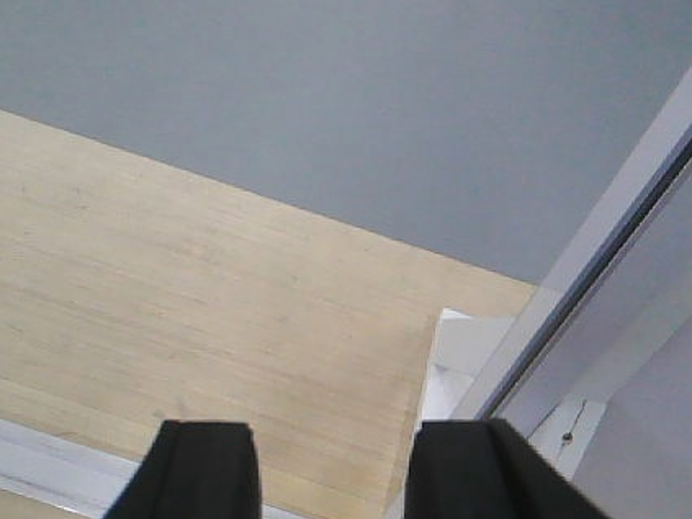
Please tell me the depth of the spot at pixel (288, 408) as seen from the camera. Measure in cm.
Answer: 113.2 cm
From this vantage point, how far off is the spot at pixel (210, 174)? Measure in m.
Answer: 1.395 m
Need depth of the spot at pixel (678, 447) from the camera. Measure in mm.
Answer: 491 mm
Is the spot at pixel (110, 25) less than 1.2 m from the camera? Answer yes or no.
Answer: no
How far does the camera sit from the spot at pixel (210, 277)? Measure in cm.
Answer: 123.7 cm
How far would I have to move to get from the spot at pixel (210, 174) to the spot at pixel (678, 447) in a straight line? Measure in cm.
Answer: 103.3 cm
